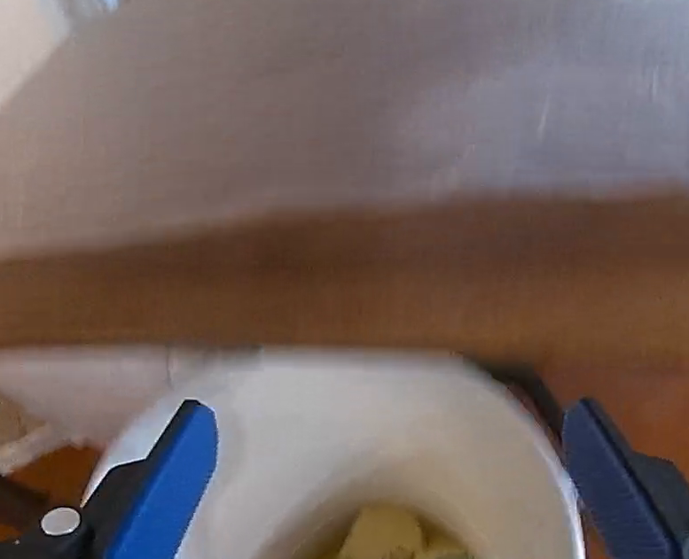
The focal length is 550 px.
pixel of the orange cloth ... no orange cloth in view
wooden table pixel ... (420, 120)
